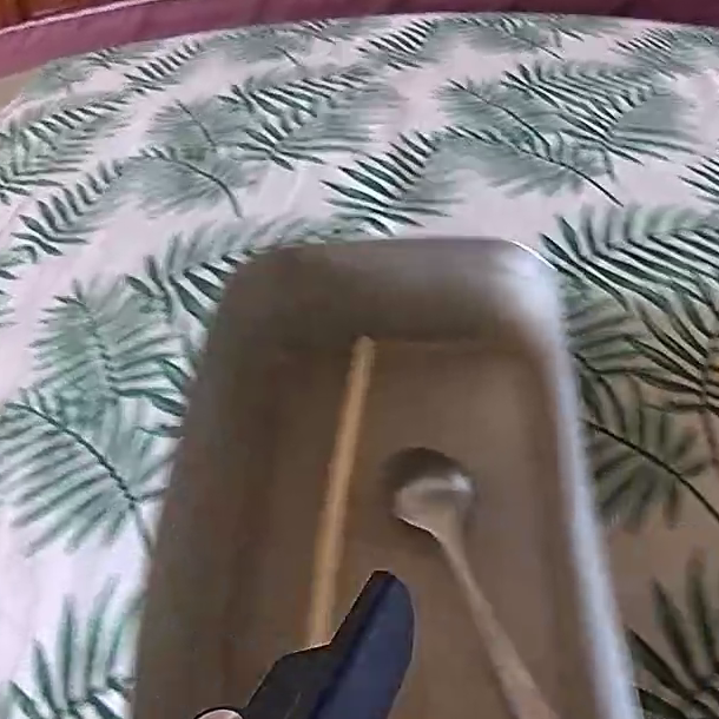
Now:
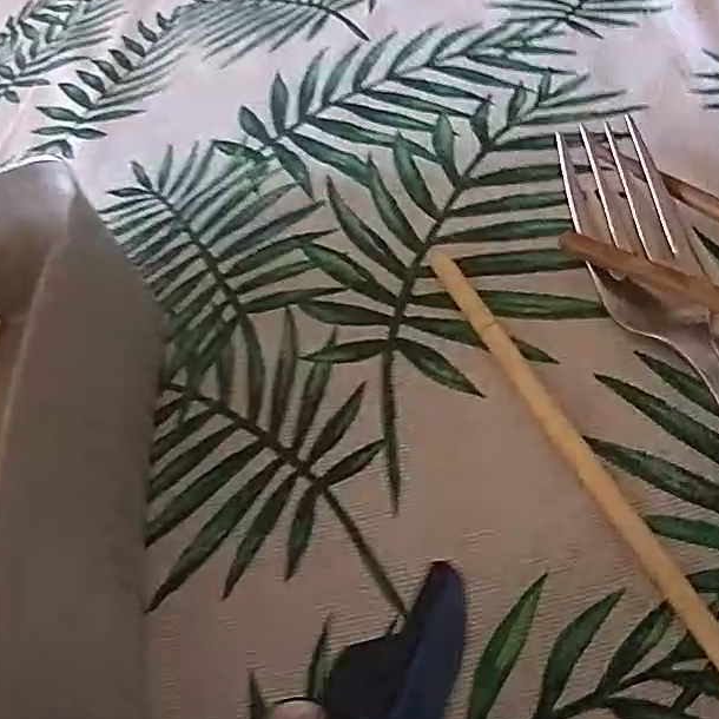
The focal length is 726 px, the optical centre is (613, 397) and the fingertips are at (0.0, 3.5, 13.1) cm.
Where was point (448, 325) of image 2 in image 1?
out of view
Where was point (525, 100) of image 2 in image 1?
out of view
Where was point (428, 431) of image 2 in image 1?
out of view
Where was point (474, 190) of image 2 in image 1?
out of view
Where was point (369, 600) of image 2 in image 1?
out of view
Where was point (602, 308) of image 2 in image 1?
out of view
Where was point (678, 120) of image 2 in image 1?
out of view
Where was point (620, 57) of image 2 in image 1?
out of view
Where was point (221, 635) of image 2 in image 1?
[636, 555]
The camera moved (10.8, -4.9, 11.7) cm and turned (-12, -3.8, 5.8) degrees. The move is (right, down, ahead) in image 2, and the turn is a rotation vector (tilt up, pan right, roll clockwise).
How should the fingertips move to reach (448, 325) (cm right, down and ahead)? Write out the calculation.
Match in image 1: out of view, so can't triangulate
Depth by eye ≈ 17.2 cm
Right of the camera = (x - centre x) × depth / focal length = (448 - 613) × 17.2 / 726 = -3.9 cm
Down from the camera = (y - centre y) × depth / focal length = (325 - 397) × 17.2 / 726 = -1.7 cm
Offset = (right, down, depth) - fingertips = (-3.9, -1.7, 17.2) - (0.0, 3.5, 13.1) = (-3.9, -5.2, 4.1) cm
Is that point where the fingertips would close? no
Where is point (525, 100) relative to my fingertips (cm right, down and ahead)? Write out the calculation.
Match in image 1: out of view, so can't triangulate
Depth by eye ≈ 21.8 cm
Right of the camera ≈ -2.8 cm
Down from the camera ≈ -9.5 cm
Offset = (right, down, depth) - fingertips = (-2.8, -9.5, 21.8) - (0.0, 3.5, 13.1) = (-2.8, -13.0, 8.7) cm
Is that point where the fingertips would close? no
